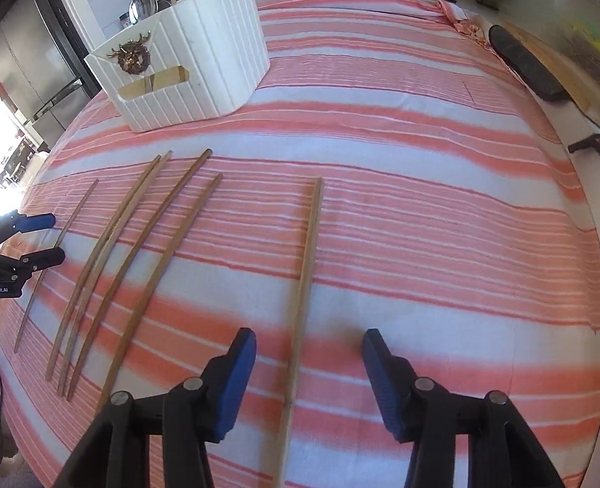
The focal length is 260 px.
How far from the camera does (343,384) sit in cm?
11.0

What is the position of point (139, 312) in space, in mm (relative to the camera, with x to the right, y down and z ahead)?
(-105, 42, 141)

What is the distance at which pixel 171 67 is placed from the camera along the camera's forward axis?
0.538 feet

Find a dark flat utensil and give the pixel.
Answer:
(524,64)

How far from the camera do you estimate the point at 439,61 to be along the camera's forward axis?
230mm

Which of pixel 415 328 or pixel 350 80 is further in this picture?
pixel 350 80

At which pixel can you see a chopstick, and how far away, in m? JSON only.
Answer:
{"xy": [306, 276], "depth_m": 0.136}

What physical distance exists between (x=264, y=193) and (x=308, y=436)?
0.471 ft

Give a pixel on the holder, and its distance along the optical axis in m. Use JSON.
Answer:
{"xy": [193, 68], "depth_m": 0.167}

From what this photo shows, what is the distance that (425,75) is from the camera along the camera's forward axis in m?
0.21

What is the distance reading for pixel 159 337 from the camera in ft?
0.43

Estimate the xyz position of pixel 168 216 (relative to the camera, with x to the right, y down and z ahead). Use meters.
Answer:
(-0.095, -0.021, 0.172)

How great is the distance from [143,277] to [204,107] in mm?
159

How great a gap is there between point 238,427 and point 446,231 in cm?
15.9

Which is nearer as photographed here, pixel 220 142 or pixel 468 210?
pixel 468 210

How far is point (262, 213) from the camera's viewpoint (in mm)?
160

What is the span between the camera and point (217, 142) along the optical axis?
199mm

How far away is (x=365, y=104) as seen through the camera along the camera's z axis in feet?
0.64

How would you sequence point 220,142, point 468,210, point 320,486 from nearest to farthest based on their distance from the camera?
point 320,486 < point 468,210 < point 220,142

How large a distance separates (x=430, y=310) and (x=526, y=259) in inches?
3.18
